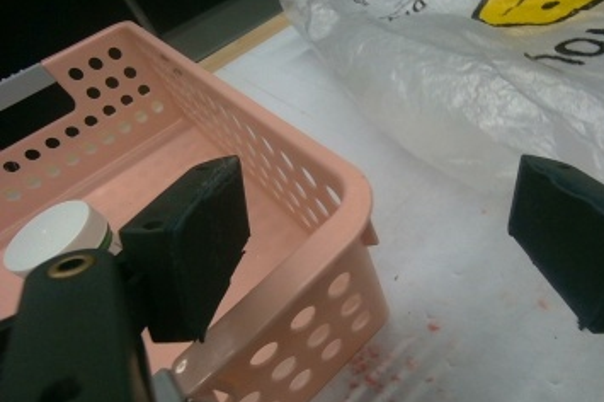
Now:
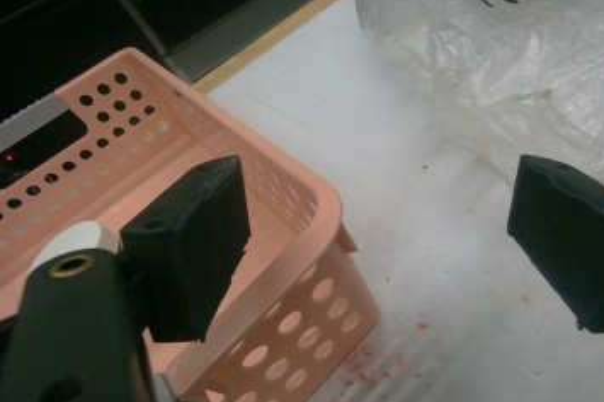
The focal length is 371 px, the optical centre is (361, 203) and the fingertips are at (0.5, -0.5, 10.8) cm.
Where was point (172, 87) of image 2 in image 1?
[174, 66]
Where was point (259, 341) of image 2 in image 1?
[270, 337]
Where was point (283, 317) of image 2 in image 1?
[297, 312]
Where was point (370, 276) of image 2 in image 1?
[377, 274]
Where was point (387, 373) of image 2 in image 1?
[395, 376]
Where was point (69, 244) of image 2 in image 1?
[52, 225]
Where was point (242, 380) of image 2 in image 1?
[248, 379]
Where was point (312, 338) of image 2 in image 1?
[322, 335]
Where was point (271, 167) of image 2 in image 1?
[283, 148]
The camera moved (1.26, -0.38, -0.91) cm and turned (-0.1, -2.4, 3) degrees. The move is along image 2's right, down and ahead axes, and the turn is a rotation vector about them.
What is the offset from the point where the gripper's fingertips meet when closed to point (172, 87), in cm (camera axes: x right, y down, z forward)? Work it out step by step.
Match in image 1: (174, 66)
Lens distortion: small
Corrected for the turn = (174, 66) rotated by (0.1, 2.4, -3) degrees = (186, 77)
Disparity in x = 186 - 172 = 14 px
Pixels from centre = 186 - 361 = -175 px
Depth = (focal length × move right - pixels from centre × move ahead) / disparity = (371 × 1.26 - (-175) × (-0.91)) / 14 = (467.46 - 159.25) / 14 = 308.21 / 14 = 22.0 cm
Right of the camera = (x - centre x) × depth / focal length = (172 - 361) × 22.0 / 371 = -11.2 cm
Down from the camera = (y - centre y) × depth / focal length = (87 - 203) × 22.0 / 371 = -6.9 cm
From the fingertips = (right, down, depth) - fingertips = (-11.2, -6.9, 22.0) - (0.5, -0.5, 10.8) = (-11.7, -6.4, 11.2) cm
Between the fingers? no
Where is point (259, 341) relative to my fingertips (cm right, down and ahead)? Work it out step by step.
Match in image 1: (270, 337)
Lens distortion: small
Corrected for the turn = (270, 337) rotated by (0.1, 2.4, -3) degrees = (293, 339)
Disparity in x = 293 - 259 = 34 px
Pixels from centre = 293 - 361 = -68 px
Depth = (focal length × move right - pixels from centre × move ahead) / disparity = (371 × 1.26 - (-68) × (-0.91)) / 34 = (467.46 - 61.88) / 34 = 405.58 / 34 = 11.9 cm
Right of the camera = (x - centre x) × depth / focal length = (259 - 361) × 11.9 / 371 = -3.3 cm
Down from the camera = (y - centre y) × depth / focal length = (341 - 203) × 11.9 / 371 = 4.4 cm
From the fingertips = (right, down, depth) - fingertips = (-3.3, 4.4, 11.9) - (0.5, -0.5, 10.8) = (-3.8, 4.9, 1.1) cm
Between the fingers? no
